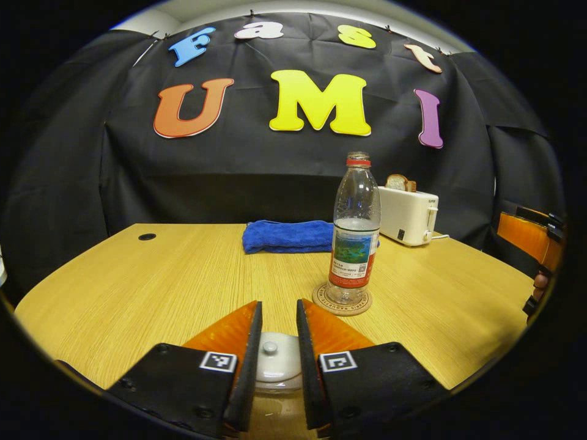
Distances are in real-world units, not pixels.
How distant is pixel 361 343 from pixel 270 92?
739 millimetres

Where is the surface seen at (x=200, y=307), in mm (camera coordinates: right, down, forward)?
(-120, 131, 212)

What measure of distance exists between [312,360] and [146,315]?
9.03 inches

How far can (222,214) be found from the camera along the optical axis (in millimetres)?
605

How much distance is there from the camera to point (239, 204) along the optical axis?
601 mm

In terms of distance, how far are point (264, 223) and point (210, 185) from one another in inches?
9.28

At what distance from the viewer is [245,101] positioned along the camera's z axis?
0.539m

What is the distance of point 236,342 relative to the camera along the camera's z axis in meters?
0.081

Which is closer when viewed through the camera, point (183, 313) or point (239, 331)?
point (239, 331)

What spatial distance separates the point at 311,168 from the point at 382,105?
40.8 cm

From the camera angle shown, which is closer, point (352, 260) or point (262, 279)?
point (352, 260)

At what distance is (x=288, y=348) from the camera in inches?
3.56

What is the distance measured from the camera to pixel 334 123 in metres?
0.564

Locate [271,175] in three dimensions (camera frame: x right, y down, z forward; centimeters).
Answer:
(-6.5, -15.7, 58.3)

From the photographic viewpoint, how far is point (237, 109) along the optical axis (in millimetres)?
541

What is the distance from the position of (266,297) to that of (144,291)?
191 millimetres

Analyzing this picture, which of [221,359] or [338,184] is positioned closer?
[221,359]

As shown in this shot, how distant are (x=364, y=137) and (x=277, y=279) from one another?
572 mm

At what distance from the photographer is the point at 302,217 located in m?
0.639

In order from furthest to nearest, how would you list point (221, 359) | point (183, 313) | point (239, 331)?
point (183, 313) → point (239, 331) → point (221, 359)

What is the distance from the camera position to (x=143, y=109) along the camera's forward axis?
0.466 meters

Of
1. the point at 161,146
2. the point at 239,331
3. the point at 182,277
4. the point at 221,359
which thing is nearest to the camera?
the point at 221,359

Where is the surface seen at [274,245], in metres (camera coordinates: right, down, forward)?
(-0.041, 0.063, 0.412)
